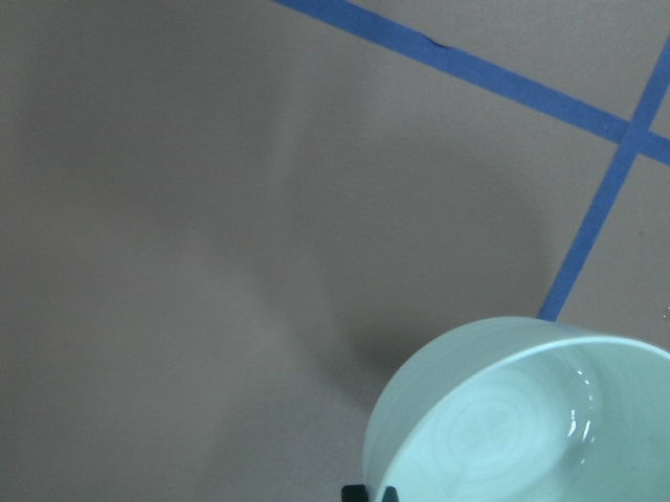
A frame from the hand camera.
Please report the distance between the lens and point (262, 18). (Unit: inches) roughly 7.0 inches
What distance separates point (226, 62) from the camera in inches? roughly 7.1 inches
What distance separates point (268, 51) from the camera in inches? roughly 7.1 inches
